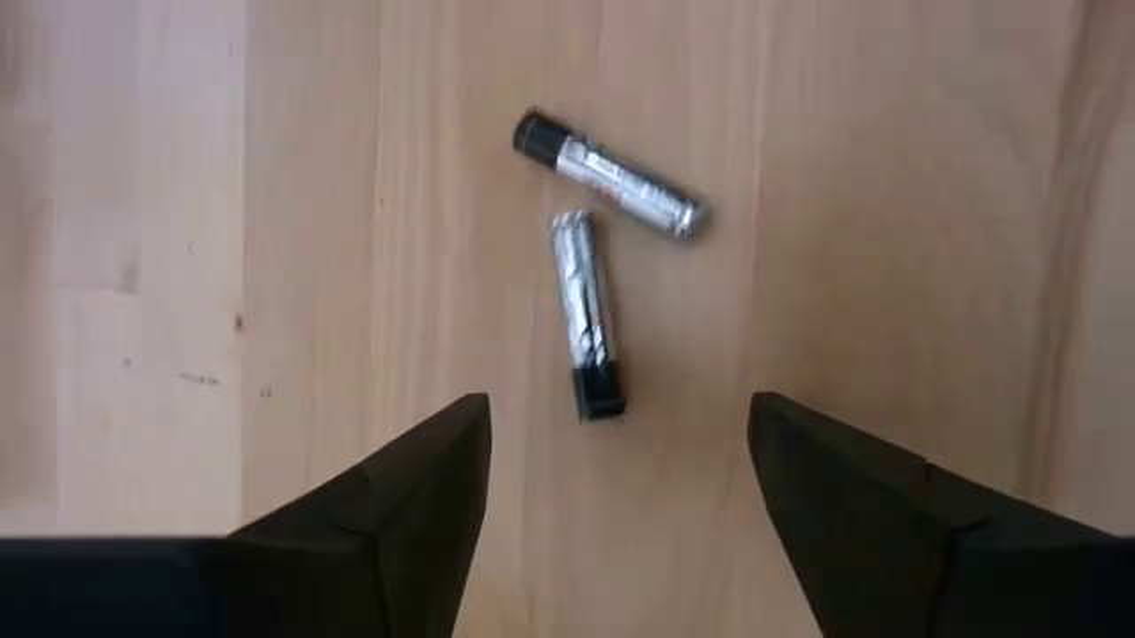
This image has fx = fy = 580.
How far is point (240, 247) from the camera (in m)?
0.163
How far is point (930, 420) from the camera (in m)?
0.103
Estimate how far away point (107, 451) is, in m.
0.191
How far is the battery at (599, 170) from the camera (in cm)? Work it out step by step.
Actual size: about 4.4 cm
Edges: (519, 126), (702, 227)
Apparent size = sqrt((702 - 519)^2 + (227 - 126)^2) = 209 px
Distance from the camera = focal length * actual size / apparent size = 580 * 4.4 / 209 = 12.2 cm
